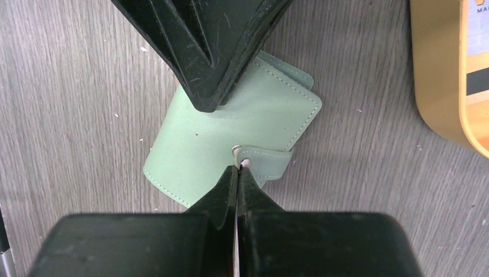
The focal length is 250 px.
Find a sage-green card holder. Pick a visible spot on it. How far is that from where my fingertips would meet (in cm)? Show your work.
Where the fingertips would meet: at (236, 171), depth ≈ 14.9 cm
Sage-green card holder: at (254, 128), depth ≈ 14.8 cm
Ahead = object depth − fingertip depth = 14.8 − 14.9 = -0.1 cm
Right of the fingertips ≈ 1.0 cm
Down from the fingertips ≈ -2.6 cm
Distance = √(ahead² + right² + down²) = √((-0.1)² + 1.0² + (-2.6)²) = 2.8 cm
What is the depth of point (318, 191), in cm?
17.7
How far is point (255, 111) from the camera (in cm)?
14.4
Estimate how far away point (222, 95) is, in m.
0.122
